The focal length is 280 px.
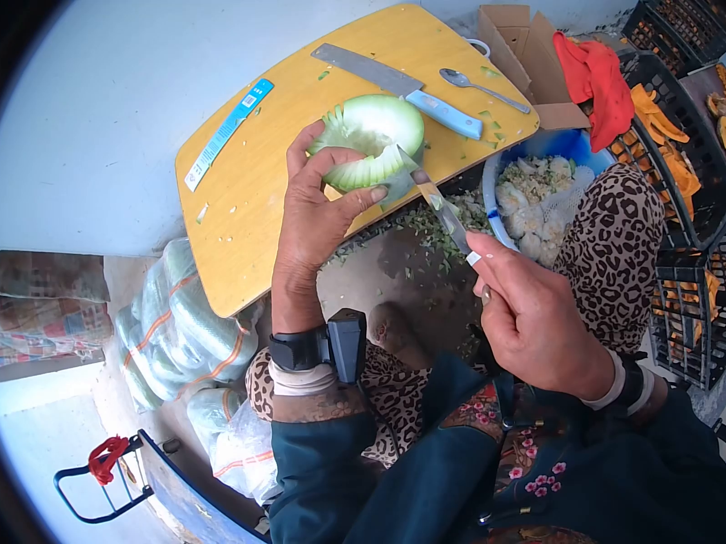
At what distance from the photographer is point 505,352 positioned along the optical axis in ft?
0.545

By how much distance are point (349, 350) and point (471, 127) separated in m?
0.303

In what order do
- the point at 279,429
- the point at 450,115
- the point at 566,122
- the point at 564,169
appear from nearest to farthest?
the point at 279,429
the point at 450,115
the point at 566,122
the point at 564,169

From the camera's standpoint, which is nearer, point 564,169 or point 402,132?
point 402,132

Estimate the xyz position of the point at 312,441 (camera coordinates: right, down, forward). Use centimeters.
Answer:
(-5.4, 16.3, 23.1)

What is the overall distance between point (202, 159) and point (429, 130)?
41.7 centimetres

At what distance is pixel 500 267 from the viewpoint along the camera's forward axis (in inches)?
6.53

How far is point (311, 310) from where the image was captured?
0.254 metres

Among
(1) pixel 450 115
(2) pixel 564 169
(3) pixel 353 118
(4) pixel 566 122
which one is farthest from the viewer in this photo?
(2) pixel 564 169

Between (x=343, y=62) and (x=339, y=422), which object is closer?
(x=339, y=422)

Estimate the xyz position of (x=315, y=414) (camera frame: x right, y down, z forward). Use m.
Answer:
(-0.049, 0.137, 0.243)

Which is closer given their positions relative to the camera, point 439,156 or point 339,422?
point 339,422

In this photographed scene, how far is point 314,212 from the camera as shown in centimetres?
23.2

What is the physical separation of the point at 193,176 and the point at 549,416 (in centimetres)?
64.4

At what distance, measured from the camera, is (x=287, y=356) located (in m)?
0.234

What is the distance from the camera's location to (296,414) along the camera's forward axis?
23.8 centimetres

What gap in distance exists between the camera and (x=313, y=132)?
25.5 cm

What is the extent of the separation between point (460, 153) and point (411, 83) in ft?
0.450

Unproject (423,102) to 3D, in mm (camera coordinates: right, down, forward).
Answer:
(76, -233, 324)

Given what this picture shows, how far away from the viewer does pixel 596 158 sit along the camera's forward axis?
42.3 centimetres

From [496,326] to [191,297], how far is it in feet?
1.897

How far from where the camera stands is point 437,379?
0.347 meters

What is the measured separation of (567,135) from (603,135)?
129 millimetres
